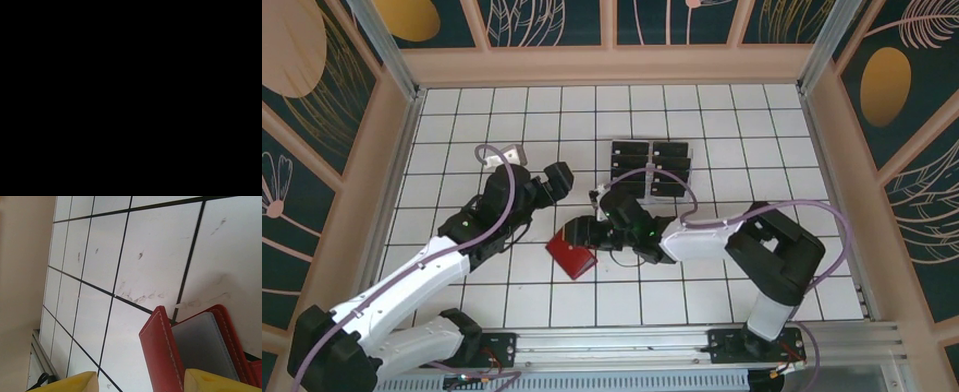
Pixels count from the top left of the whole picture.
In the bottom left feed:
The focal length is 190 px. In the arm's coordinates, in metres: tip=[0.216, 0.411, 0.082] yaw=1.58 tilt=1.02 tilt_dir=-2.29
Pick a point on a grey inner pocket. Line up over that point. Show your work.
Grey inner pocket: at (206, 345)
Spot straight below the gripper: (207, 366)
Offset right in the picture ≈ -0.001 m
Offset up in the picture ≈ 0.014 m
Picture right, in the arm's axes = (cos(yaw), sin(yaw)) = (cos(1.58), sin(1.58)) = (-0.009, 1.000)
Picture up, in the arm's axes = (-sin(yaw), cos(yaw)) = (-1.000, -0.009)
Move = offset right × picture right + offset up × picture up = -0.001 × (-0.009, 1.000) + 0.014 × (-1.000, -0.009) = (-0.014, -0.001) m
Goal = tip + move = (0.216, 0.411) + (-0.014, -0.001) = (0.202, 0.410) m
Length of the move = √((-0.014)² + (-0.001)²) = 0.014 m
Already lined up (within 0.02 m)? 0.014 < 0.02, so yes
